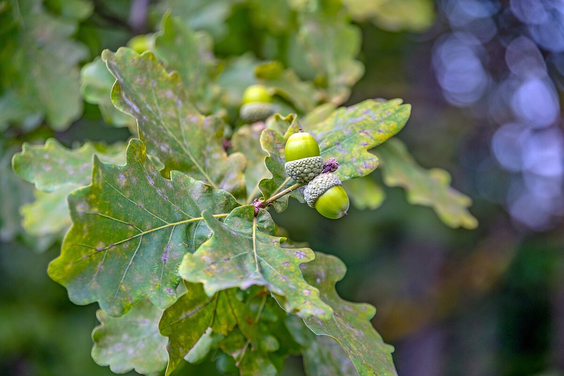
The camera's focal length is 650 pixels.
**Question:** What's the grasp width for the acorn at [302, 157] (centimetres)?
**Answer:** 1.6 cm.

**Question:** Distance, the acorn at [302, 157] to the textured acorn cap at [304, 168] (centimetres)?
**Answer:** 0.5 cm.

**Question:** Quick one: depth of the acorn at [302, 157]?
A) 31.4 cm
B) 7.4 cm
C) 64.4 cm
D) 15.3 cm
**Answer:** A) 31.4 cm

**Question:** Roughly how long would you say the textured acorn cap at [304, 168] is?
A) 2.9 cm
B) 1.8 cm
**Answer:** B) 1.8 cm

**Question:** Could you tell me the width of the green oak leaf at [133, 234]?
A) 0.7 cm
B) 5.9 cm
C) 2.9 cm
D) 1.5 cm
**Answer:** B) 5.9 cm

